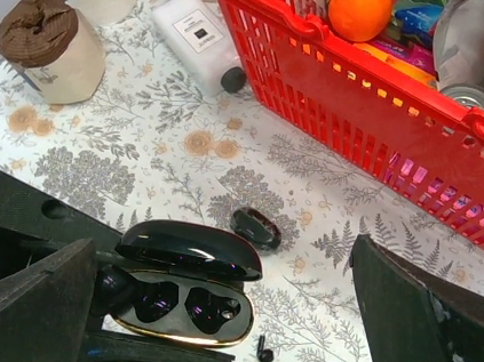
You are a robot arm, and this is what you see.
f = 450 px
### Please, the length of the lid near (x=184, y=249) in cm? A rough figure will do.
5 cm

